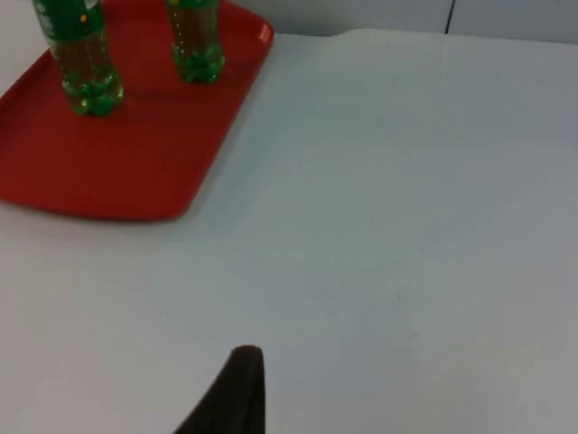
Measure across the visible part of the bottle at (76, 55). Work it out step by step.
Physical size ≈ 5.3 cm
Edge pixels: (56, 61), (108, 47)
Apparent size = √((108 − 56)² + (61 − 47)²) = 54 px
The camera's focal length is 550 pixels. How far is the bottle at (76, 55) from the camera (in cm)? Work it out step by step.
Distance from the camera = focal length × physical size ÷ apparent size = 550 × 5.3 ÷ 54 = 54.0 cm
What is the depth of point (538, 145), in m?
0.582
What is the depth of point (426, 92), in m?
0.643
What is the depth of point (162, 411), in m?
0.400
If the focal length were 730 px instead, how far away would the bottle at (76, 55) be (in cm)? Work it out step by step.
Distance from the camera = focal length × physical size ÷ apparent size = 730 × 5.3 ÷ 54 = 71.6 cm
